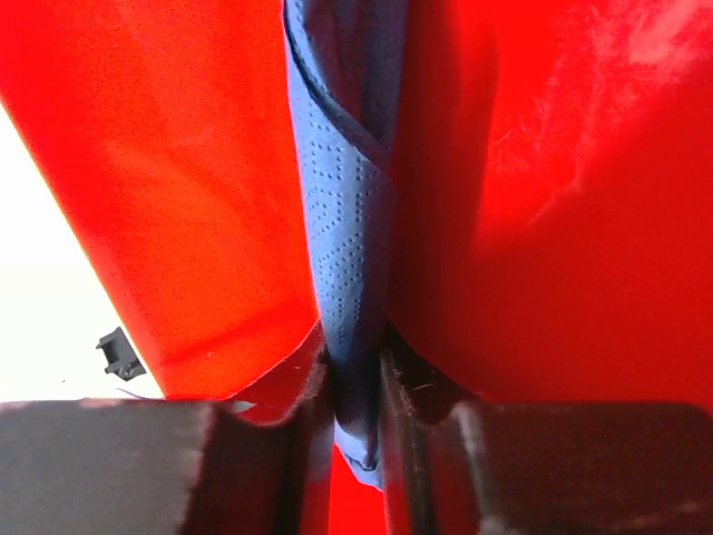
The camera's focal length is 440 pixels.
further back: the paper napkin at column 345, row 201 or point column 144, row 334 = point column 144, row 334
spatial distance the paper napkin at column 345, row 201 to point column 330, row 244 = 0.4 in
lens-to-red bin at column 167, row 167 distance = 4.6 in
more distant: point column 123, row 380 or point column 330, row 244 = point column 123, row 380
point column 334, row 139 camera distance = 2.9 in
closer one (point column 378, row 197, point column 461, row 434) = point column 461, row 434
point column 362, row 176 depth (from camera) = 3.0 in
